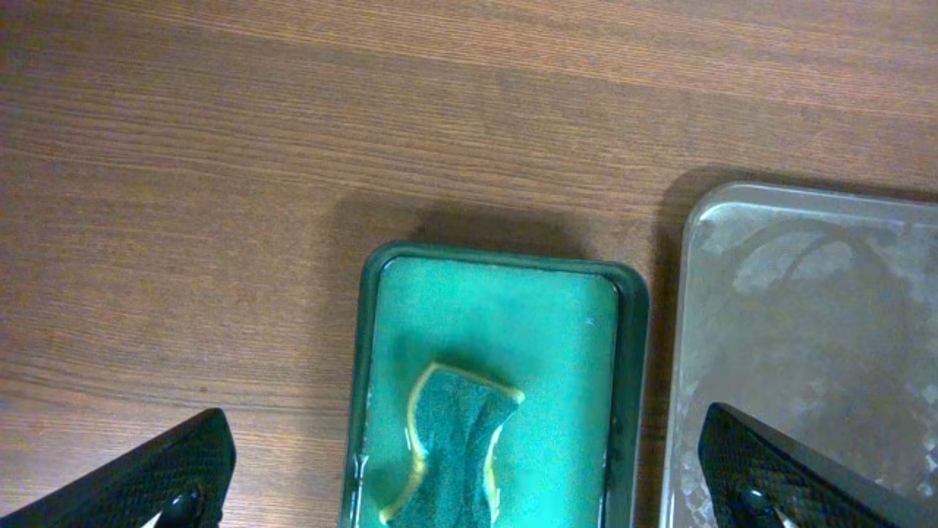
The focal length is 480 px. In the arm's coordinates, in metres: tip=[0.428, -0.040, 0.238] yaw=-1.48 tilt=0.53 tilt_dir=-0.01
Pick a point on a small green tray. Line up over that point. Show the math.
Small green tray: pixel (630, 317)
Spot straight below the gripper: (446, 338)
Offset right in the image ≈ 0.130 m
Offset up in the image ≈ 0.016 m
Image right, in the arm's axes = (cos(yaw), sin(yaw)) = (cos(-1.48), sin(-1.48)) = (0.091, -0.996)
Image up, in the arm's axes = (-sin(yaw), cos(yaw)) = (0.996, 0.091)
Move = offset right × image right + offset up × image up = 0.130 × (0.091, -0.996) + 0.016 × (0.996, 0.091) = (0.028, -0.128) m
New position = tip + move = (0.428, -0.040) + (0.028, -0.128) = (0.456, -0.168) m
Distance to move = √(0.028² + (-0.128)²) = 0.131 m
Lined up before moving (within 0.02 m)? 0.131 ≥ 0.02, so no
